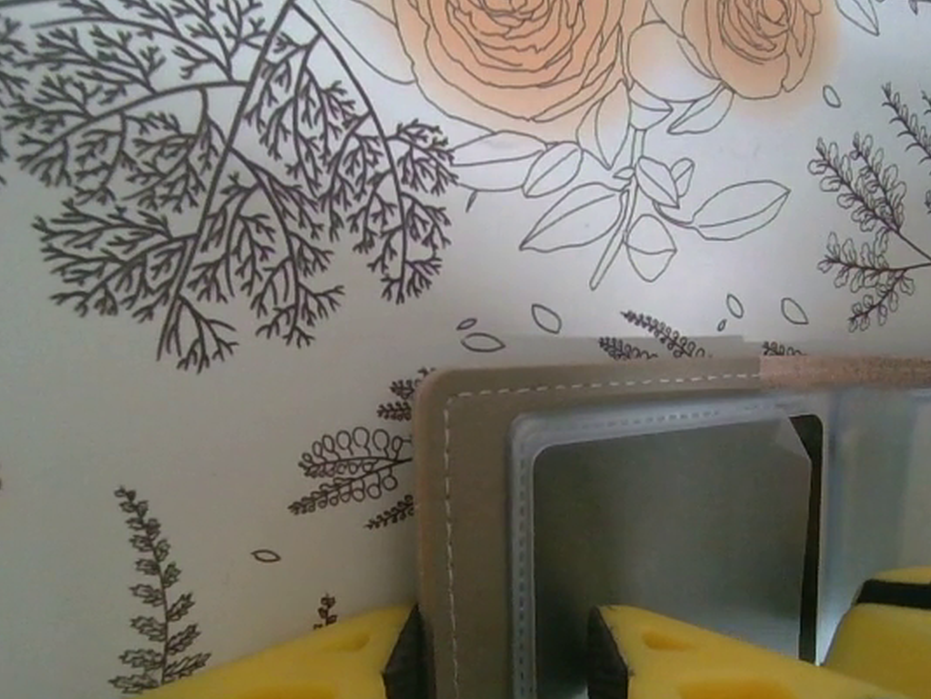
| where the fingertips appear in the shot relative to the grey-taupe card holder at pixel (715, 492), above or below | below |
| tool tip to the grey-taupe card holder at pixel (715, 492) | 38 mm |
